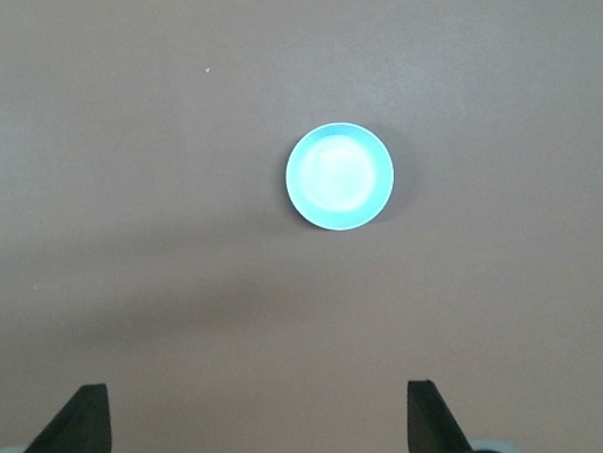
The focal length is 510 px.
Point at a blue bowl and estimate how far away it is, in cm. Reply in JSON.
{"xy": [339, 168], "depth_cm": 59.0}
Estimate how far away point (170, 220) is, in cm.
61.6
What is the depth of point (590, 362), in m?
0.624
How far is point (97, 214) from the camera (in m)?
0.617
